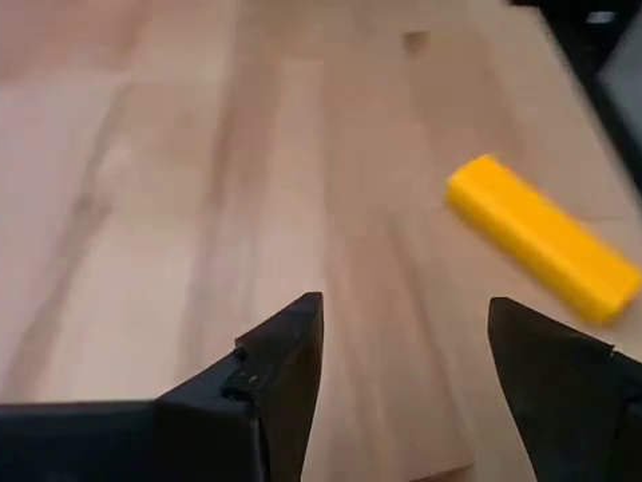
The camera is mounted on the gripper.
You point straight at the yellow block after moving 2 inches right and 0 inches up.
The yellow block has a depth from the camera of 6 inches.
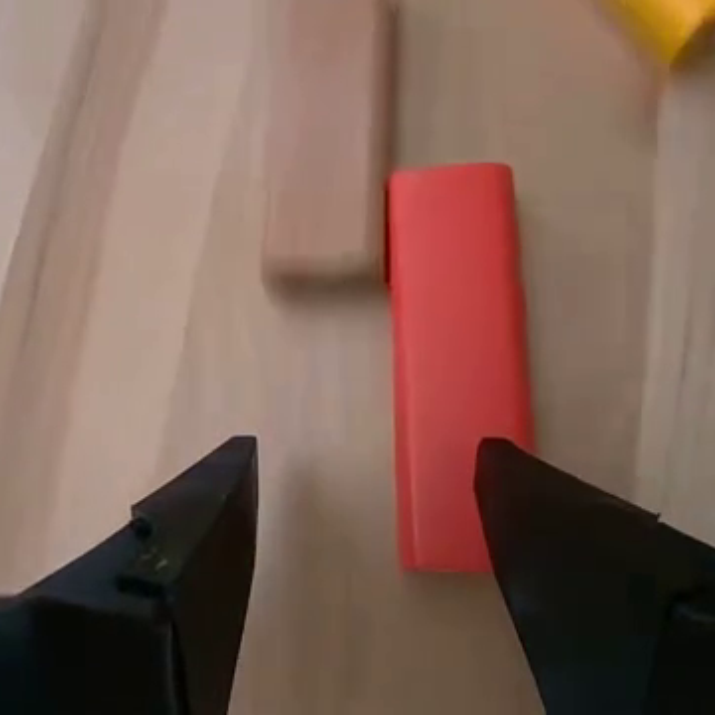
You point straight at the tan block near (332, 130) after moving 0 inches left and 2 inches up.
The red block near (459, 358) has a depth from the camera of 5 inches.
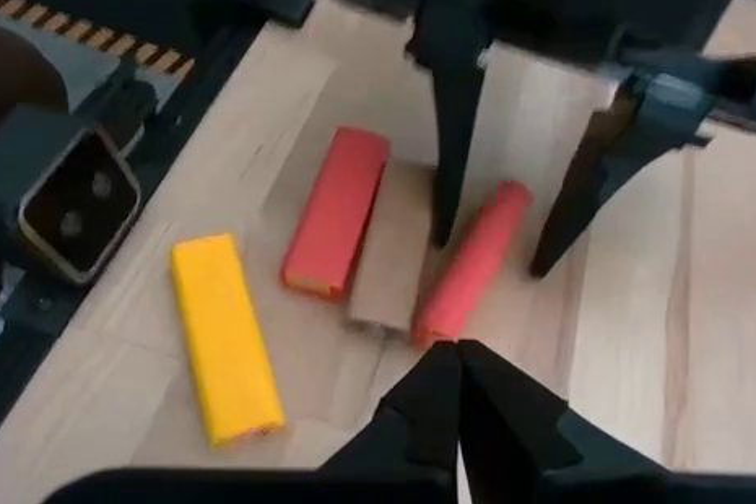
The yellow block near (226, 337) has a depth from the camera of 7 inches.
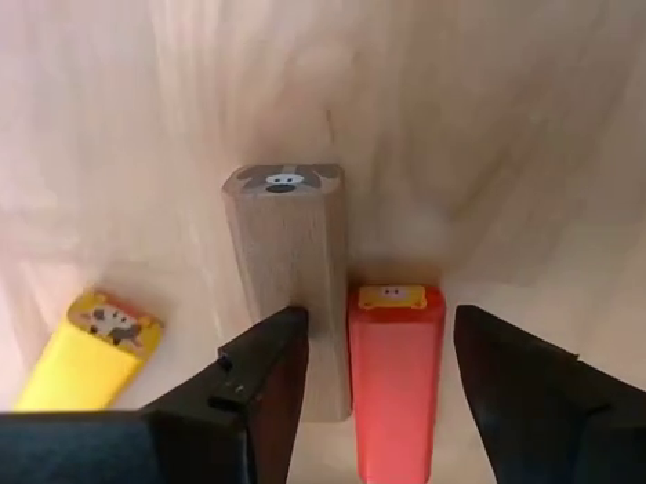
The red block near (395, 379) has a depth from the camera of 5 inches.
